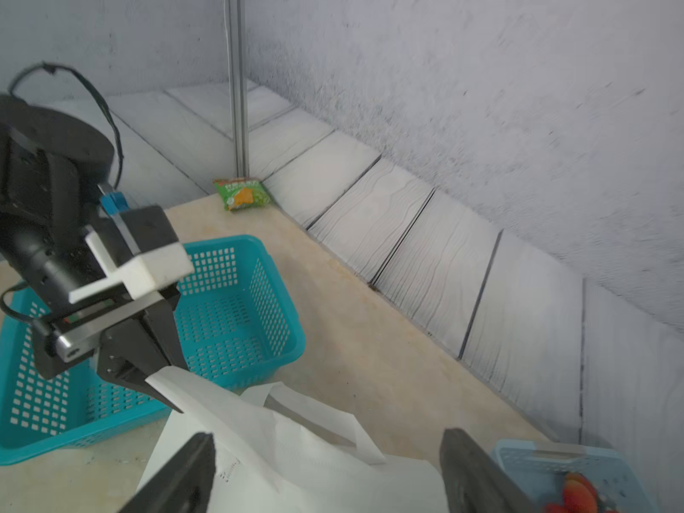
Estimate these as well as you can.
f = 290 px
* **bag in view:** true
